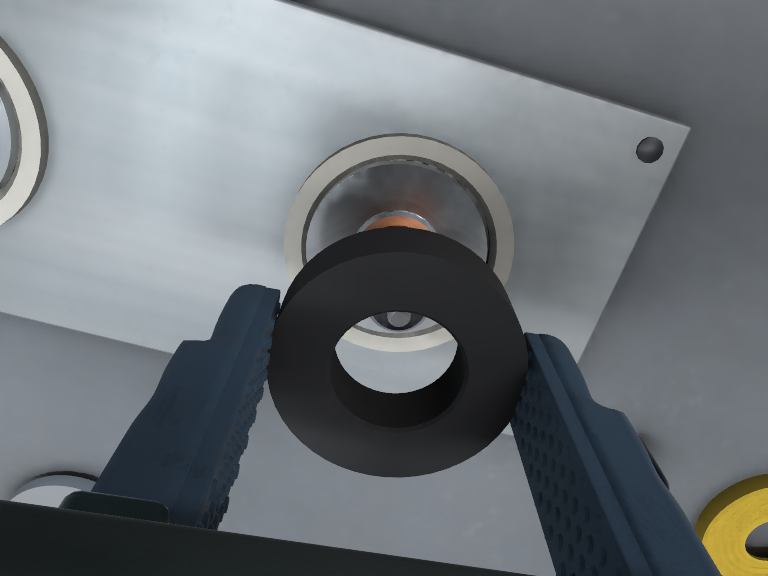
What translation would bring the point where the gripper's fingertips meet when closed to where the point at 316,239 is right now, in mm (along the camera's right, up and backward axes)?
(-24, 29, -49)

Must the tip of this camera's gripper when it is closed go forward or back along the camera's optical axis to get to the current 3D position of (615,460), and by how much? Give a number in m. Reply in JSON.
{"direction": "back", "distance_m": 0.044}

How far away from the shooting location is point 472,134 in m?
0.19

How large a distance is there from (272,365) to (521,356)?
0.180 feet

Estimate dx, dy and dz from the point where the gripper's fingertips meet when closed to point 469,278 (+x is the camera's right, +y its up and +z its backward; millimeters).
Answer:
(15, 16, 21)

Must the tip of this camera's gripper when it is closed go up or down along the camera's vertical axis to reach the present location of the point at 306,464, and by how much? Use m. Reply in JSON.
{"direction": "down", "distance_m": 0.058}

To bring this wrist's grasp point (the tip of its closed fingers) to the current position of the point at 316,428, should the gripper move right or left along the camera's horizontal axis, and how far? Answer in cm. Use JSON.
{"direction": "left", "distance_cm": 1.9}

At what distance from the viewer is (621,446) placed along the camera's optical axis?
0.367 ft

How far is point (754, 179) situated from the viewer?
20.9 cm

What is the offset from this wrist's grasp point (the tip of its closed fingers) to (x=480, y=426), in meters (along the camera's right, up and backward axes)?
(0.019, -0.018, 0.006)

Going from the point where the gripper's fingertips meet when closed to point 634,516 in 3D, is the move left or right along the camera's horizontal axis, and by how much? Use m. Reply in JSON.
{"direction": "right", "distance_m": 0.035}

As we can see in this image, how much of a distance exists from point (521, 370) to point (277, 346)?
0.177ft

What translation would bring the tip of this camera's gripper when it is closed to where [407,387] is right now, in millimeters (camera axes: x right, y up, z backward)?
(6, -22, -79)

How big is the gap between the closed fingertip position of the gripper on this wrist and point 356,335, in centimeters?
6.5

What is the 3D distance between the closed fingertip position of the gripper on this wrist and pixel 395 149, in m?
0.07

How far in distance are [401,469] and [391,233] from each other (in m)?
0.06

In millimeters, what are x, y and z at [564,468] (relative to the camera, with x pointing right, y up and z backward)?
(32, -32, -113)

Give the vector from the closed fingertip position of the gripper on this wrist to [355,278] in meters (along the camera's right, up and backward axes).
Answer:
(-0.009, 0.016, 0.021)

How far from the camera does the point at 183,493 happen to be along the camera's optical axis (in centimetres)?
8.3

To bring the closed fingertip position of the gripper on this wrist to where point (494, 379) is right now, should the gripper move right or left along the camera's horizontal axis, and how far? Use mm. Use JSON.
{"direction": "right", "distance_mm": 22}
